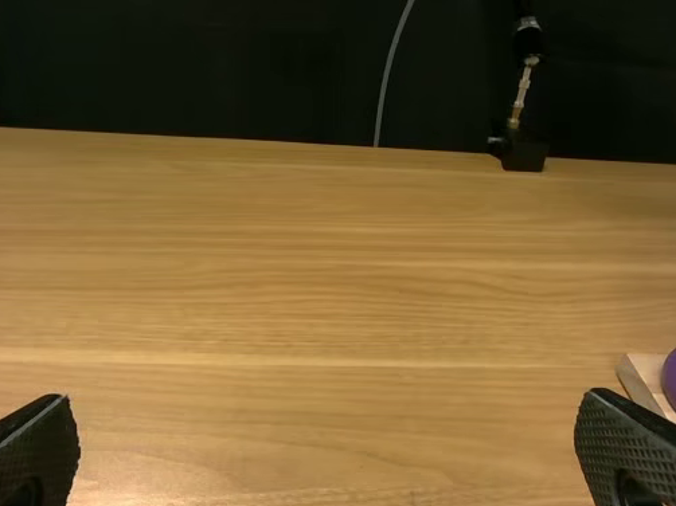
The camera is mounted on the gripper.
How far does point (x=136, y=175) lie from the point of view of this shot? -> 49.5 cm
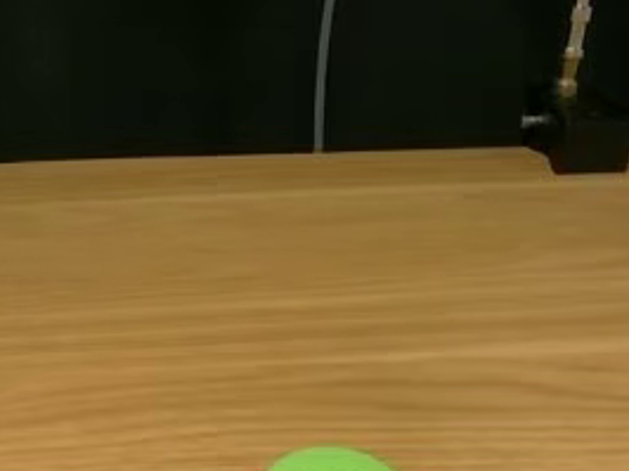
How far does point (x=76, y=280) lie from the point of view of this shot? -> 45.7 cm
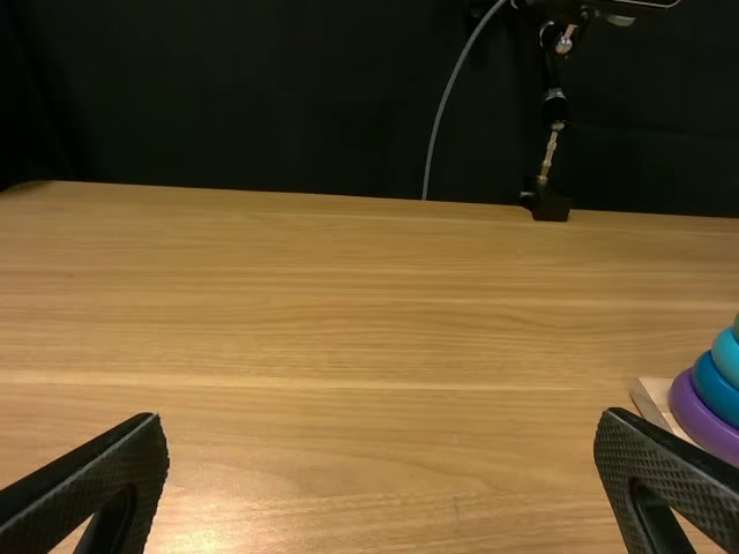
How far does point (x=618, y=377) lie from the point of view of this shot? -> 33.4 cm
